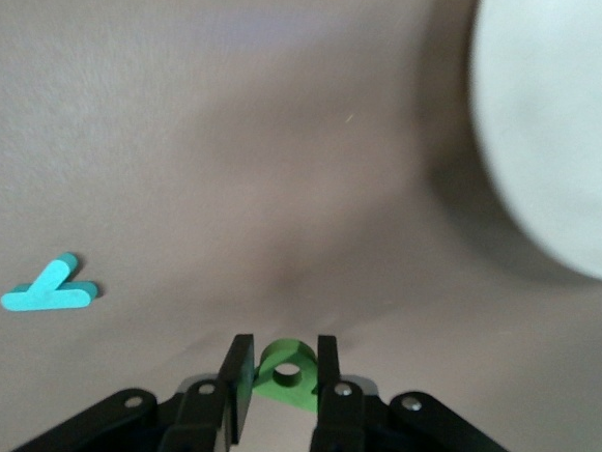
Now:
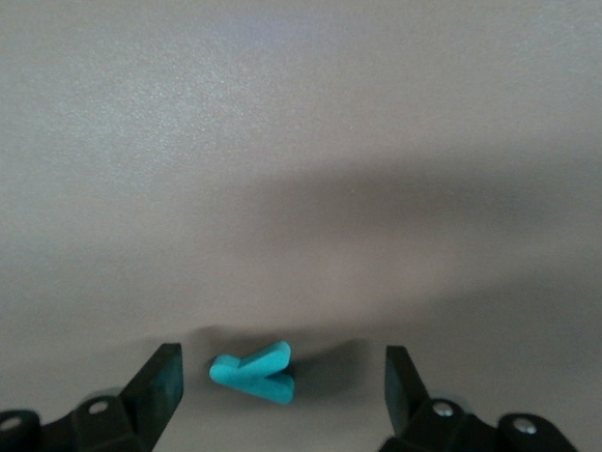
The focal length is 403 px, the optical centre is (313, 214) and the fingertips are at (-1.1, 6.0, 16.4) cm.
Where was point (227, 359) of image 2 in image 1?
[17, 286]
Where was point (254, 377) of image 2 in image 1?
[46, 293]
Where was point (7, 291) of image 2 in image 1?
out of view
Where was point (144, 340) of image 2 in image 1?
out of view
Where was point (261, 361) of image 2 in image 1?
[43, 276]
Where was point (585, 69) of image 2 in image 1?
out of view
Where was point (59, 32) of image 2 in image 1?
out of view
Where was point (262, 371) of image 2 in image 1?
[52, 285]
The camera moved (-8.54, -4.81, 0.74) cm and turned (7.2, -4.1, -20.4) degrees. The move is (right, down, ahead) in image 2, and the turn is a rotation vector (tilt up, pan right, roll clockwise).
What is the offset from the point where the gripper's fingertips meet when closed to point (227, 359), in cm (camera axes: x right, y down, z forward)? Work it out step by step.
Same point in image 1: (17, 286)
Lens distortion: small
Corrected for the turn = (17, 286) rotated by (-7.2, 4.1, 20.4) degrees = (40, 233)
Shift in x = 40 − 227 = -187 px
Pixels from centre = 40 − 313 = -273 px
Depth = (focal length × move right − pixels from centre × move ahead) / shift = (403 × (-8.54) − (-273) × 0.74) / (-187) = (-3441.62 − (-202.02)) / (-187) = -3239.6 / (-187) = 17.3 cm
Right of the camera = (x − centre x) × depth / focal length = (227 − 313) × 17.3 / 403 = -3.7 cm
Down from the camera = (y − centre y) × depth / focal length = (359 − 214) × 17.3 / 403 = 6.2 cm
Offset = (right, down, depth) − fingertips = (-3.7, 6.2, 17.3) − (-1.1, 6.0, 16.4) = (-2.6, 0.2, 0.9) cm
Would the fingertips close on that exact spot? maybe
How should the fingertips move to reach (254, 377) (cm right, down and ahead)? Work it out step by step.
Same point in image 1: (46, 293)
Lens distortion: small
Corrected for the turn = (46, 293) rotated by (-7.2, 4.1, 20.4) degrees = (62, 249)
Shift in x = 62 − 254 = -192 px
Pixels from centre = 62 − 313 = -251 px
Depth = (focal length × move right − pixels from centre × move ahead) / shift = (403 × (-8.54) − (-251) × 0.74) / (-192) = (-3441.62 − (-185.74)) / (-192) = -3255.88 / (-192) = 17.0 cm
Right of the camera = (x − centre x) × depth / focal length = (254 − 313) × 17.0 / 403 = -2.5 cm
Down from the camera = (y − centre y) × depth / focal length = (377 − 214) × 17.0 / 403 = 6.9 cm
Offset = (right, down, depth) − fingertips = (-2.5, 6.9, 17.0) − (-1.1, 6.0, 16.4) = (-1.4, 0.9, 0.6) cm
Would the fingertips close on that exact spot? yes
